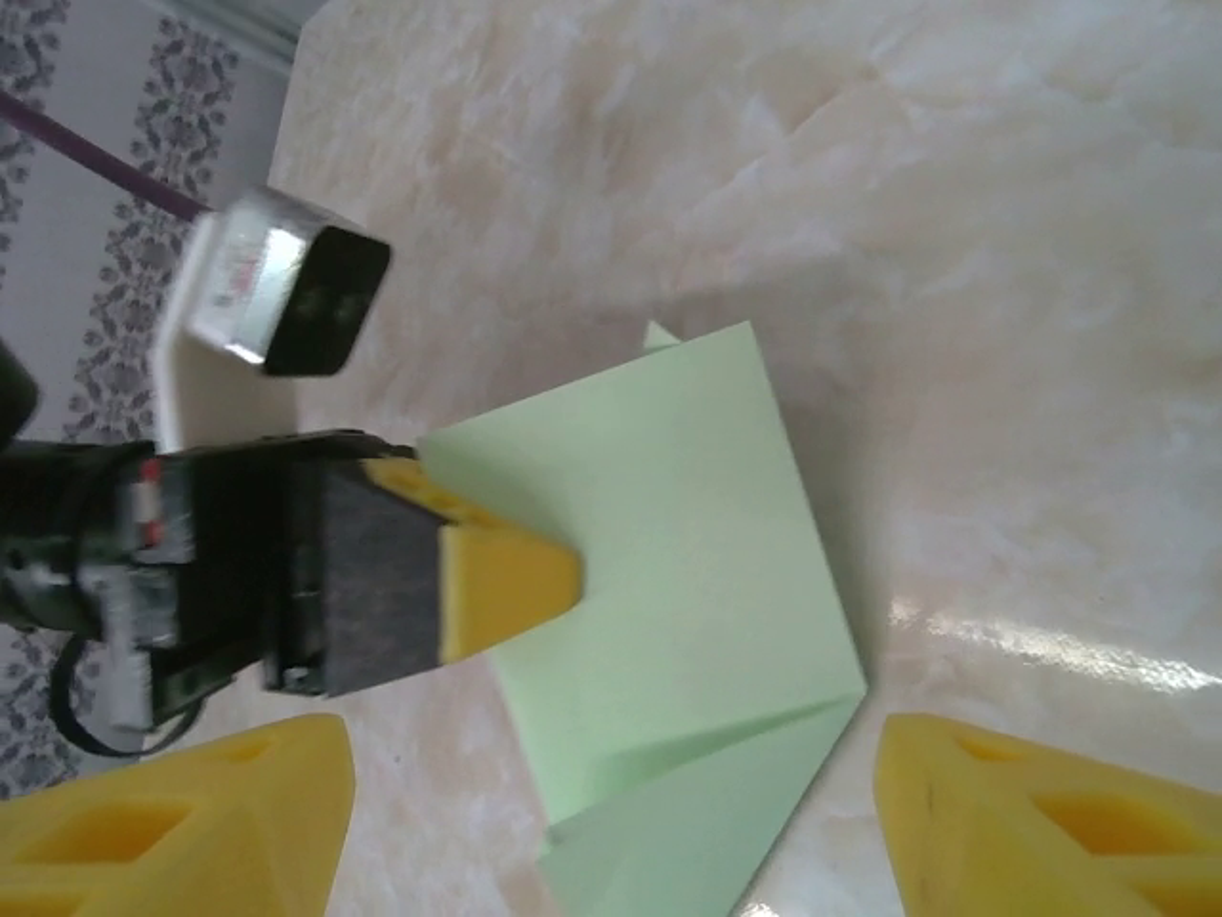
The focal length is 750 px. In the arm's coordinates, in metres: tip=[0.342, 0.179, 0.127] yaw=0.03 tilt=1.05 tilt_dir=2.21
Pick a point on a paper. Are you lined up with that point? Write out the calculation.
Paper: at (680, 707)
Where the gripper would land if it went straight down: (973, 739)
Gap right in the picture ≈ -0.057 m
Gap up in the picture ≈ 0.009 m
Picture right, in the arm's axes = (cos(yaw), sin(yaw)) = (cos(0.03), sin(0.03)) = (1.000, 0.030)
Picture up, in the arm's axes = (-sin(yaw), cos(yaw)) = (-0.030, 1.000)
Move = gap right × picture right + gap up × picture up = -0.057 × (1.000, 0.030) + 0.009 × (-0.030, 1.000) = (-0.057, 0.007) m
New position = tip + move = (0.342, 0.179) + (-0.057, 0.007) = (0.285, 0.186) m
Length of the move = √((-0.057)² + 0.007²) = 0.057 m
Lined up (within 0.02 m)? 0.057 ≥ 0.02, so no
